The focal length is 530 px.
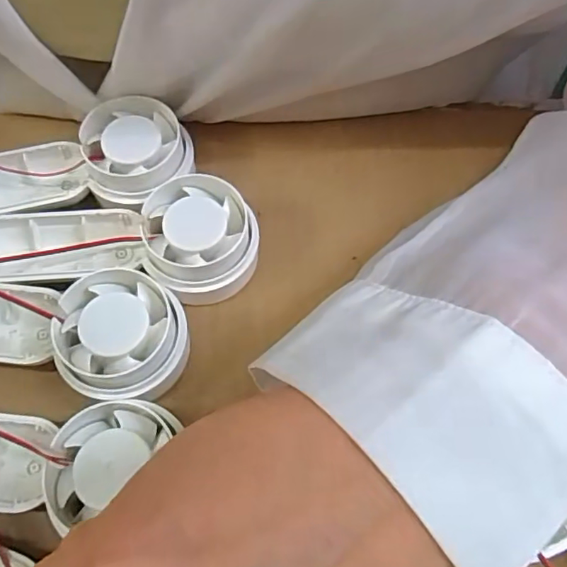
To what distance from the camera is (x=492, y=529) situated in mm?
128

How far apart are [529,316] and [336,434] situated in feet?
0.196

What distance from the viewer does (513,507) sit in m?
0.129

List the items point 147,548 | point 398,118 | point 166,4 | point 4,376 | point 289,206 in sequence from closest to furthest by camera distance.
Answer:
1. point 147,548
2. point 166,4
3. point 4,376
4. point 289,206
5. point 398,118

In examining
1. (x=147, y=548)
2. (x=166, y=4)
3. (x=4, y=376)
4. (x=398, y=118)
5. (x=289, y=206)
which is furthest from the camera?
(x=398, y=118)

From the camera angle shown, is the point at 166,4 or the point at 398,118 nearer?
the point at 166,4

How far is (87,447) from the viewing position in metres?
0.165

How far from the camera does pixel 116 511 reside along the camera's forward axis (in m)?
0.111

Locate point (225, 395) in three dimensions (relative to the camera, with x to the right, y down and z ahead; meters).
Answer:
(-0.022, 0.042, 0.200)

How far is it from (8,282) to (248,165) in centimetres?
11.4

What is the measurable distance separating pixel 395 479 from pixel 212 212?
121 mm

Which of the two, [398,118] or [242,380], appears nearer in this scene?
[242,380]

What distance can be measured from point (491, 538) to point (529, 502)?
0.013 metres

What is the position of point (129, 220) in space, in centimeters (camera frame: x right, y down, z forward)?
(-6.4, -2.6, 21.8)

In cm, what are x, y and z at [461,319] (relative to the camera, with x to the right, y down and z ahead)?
(4.8, 1.0, 14.6)

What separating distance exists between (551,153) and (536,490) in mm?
114

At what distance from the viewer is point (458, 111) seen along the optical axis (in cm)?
26.3

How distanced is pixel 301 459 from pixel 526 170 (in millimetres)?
131

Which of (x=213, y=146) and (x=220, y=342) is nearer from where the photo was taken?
(x=220, y=342)

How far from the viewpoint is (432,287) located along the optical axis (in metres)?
0.163

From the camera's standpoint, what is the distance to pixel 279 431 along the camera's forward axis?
126 mm

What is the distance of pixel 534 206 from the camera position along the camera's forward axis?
0.574ft

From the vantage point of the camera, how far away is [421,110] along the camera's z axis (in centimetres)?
26.4
